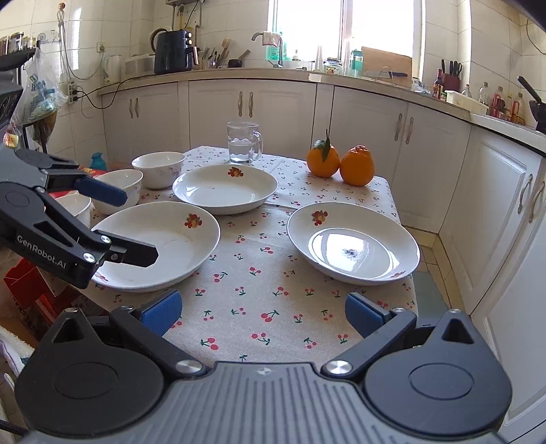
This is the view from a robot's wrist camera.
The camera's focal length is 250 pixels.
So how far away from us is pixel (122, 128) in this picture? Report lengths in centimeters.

155.0cm

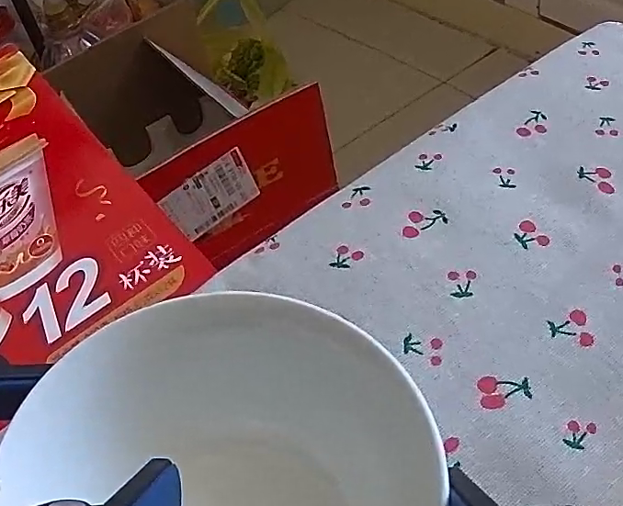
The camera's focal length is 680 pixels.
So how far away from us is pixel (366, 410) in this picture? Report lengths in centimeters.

15.2cm

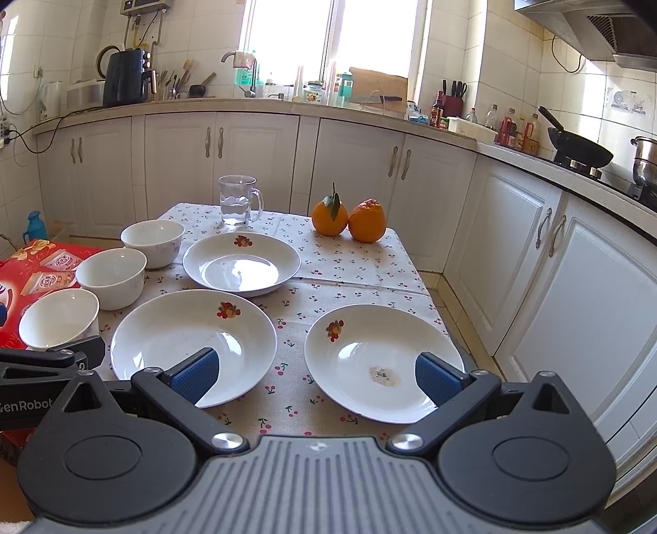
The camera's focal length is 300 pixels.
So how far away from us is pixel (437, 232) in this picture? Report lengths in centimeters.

144.0cm

